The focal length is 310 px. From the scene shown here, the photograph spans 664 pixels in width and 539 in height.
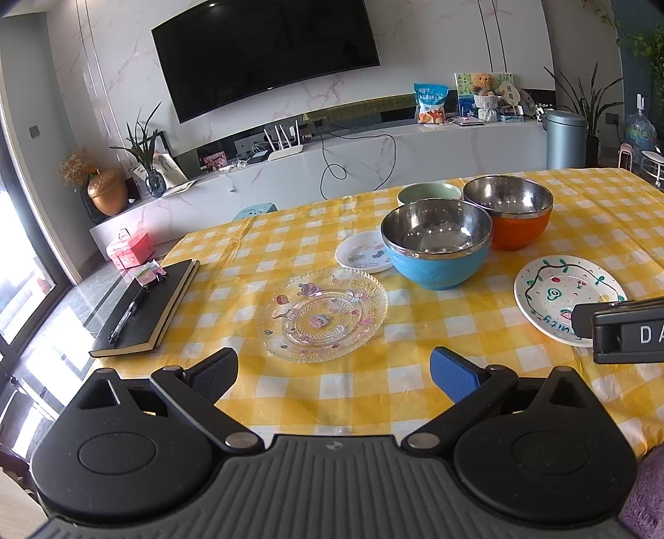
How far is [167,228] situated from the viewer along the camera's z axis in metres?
1.81

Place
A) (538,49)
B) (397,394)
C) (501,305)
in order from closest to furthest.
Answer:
1. (397,394)
2. (501,305)
3. (538,49)

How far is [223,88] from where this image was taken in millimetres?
1461

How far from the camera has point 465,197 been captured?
374 millimetres

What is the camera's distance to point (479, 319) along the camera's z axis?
29.6 centimetres

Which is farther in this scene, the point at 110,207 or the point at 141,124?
the point at 110,207

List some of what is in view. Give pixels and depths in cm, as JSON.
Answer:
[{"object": "yellow checked tablecloth", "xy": [415, 398], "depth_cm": 24.5}]

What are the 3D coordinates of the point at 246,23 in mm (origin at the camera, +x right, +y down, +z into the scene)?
(-475, -1393, 1225)

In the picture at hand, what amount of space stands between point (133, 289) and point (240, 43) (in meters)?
1.56

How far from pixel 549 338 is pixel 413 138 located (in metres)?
1.46

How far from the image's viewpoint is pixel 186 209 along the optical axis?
1.74m

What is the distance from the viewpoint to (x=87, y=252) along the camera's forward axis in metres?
1.95

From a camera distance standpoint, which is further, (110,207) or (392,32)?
(110,207)

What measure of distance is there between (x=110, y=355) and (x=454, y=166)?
169.8cm

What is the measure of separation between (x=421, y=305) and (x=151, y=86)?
83.33 inches

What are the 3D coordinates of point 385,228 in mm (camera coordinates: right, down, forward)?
(61, -56, 353)

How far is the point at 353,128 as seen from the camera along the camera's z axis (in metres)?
1.70

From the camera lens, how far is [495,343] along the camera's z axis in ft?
0.88
